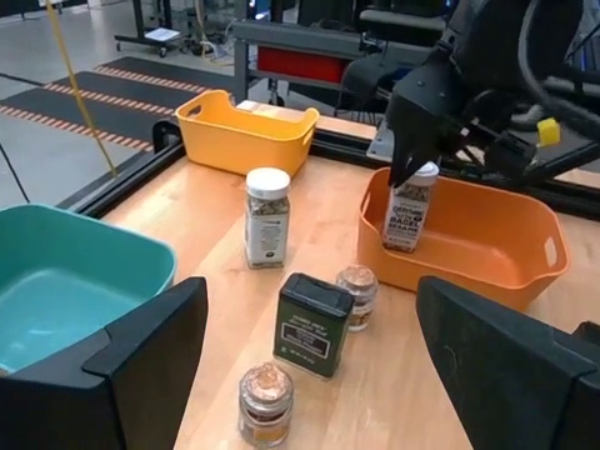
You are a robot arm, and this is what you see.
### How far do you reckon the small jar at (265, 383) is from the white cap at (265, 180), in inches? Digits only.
7.9

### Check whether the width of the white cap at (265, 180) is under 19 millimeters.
No.

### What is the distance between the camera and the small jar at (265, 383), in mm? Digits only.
285

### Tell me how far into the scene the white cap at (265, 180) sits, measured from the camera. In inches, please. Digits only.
16.2

